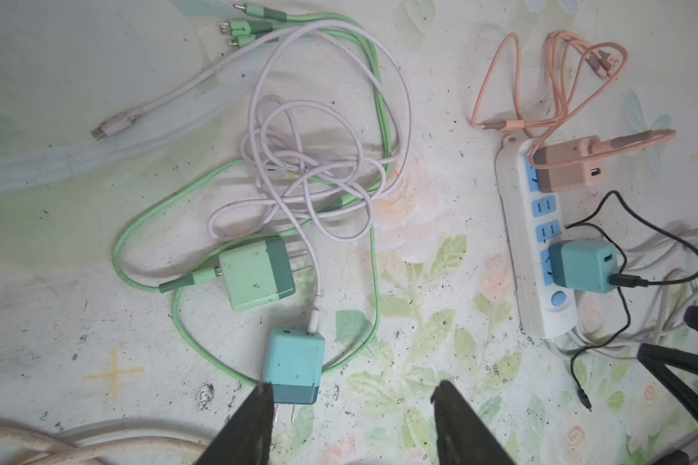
Which direction, left or right, would you tug the plug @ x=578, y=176 to get it nearer the middle of the image? Answer: left
Splitting the photo down the middle, which half would be wrong to throw away if the teal charger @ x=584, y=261 is needed, right or left? Answer: right
